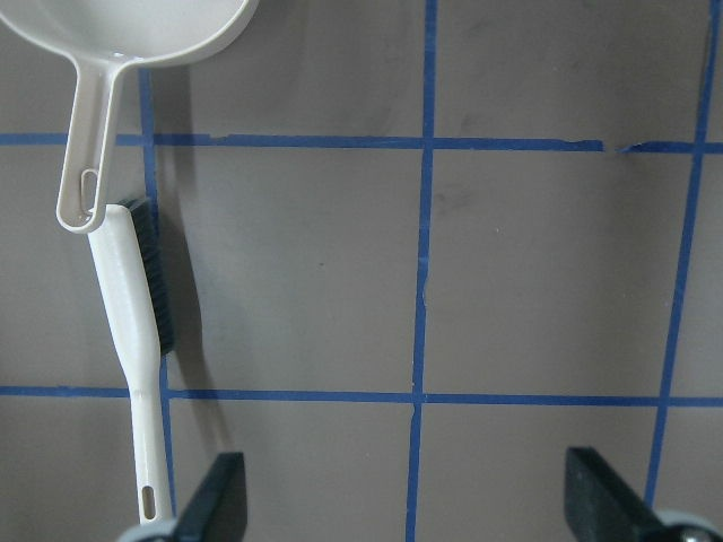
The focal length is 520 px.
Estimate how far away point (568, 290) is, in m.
0.482
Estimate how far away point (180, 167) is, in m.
0.459
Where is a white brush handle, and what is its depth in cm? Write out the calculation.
Position in the image: (114, 242)
Endpoints: (108, 205), (166, 519)
Span in the image = √((166 − 108)² + (519 − 205)²) = 319 px
Physical span ≈ 27.3 cm
Distance from the camera = focal length × physical span / span in the image = 520 × 27.3 / 319 = 44.5 cm
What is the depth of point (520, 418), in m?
0.508
